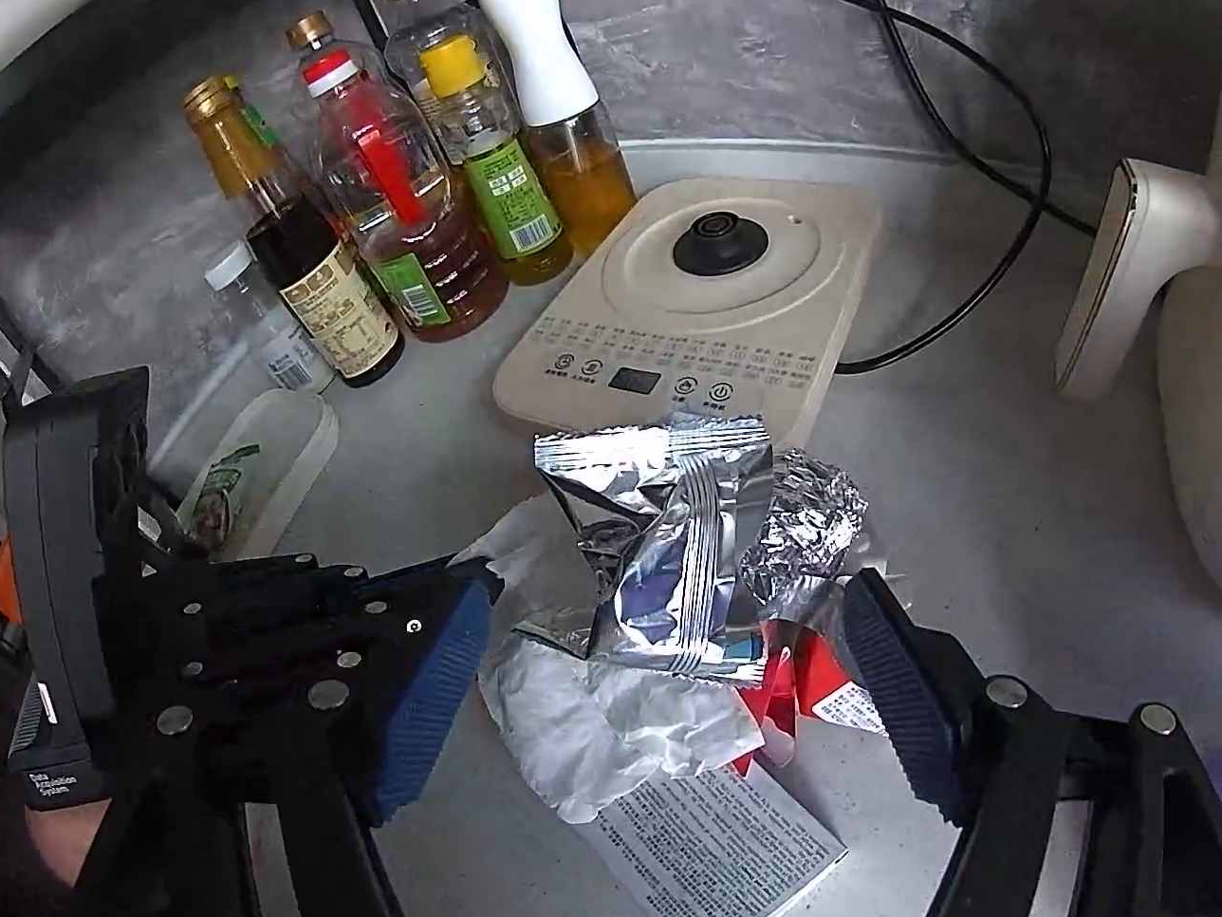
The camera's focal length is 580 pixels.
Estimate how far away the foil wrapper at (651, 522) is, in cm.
14.9
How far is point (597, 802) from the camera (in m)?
0.156
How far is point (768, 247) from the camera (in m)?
0.321
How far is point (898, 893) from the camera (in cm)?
13.7
